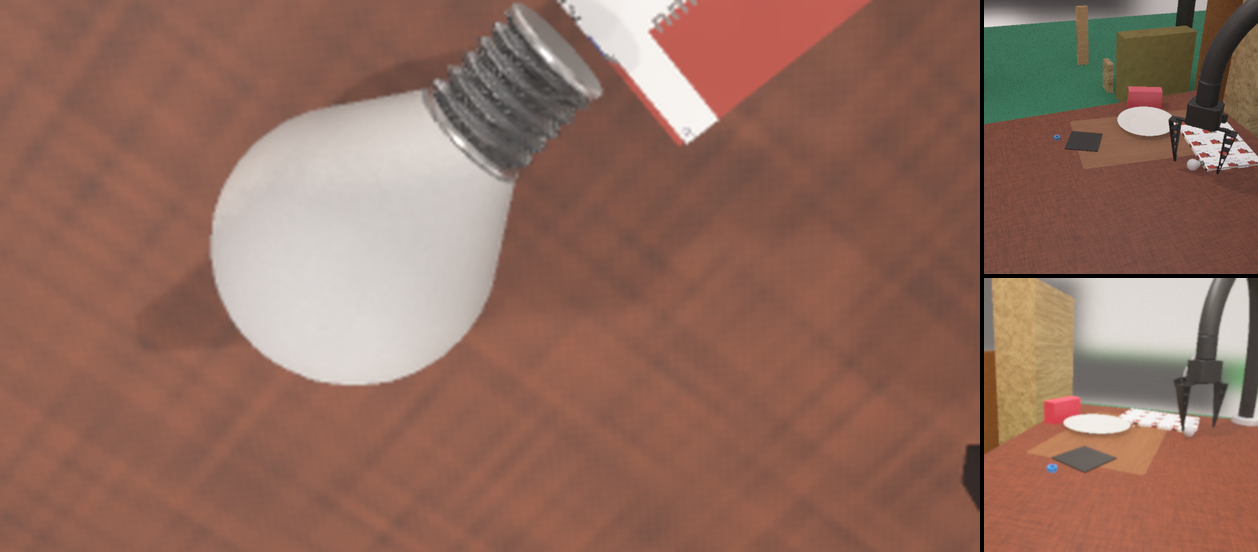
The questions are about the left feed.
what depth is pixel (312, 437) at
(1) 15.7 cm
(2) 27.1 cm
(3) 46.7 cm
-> 1
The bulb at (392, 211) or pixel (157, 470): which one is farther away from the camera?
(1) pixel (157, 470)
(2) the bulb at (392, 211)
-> 1
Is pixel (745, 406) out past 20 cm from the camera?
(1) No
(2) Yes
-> 1
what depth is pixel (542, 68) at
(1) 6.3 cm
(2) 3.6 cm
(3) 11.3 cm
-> 3
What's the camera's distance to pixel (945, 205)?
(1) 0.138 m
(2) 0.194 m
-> 1
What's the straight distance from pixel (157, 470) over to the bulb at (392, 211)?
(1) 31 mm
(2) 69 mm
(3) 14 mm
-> 2
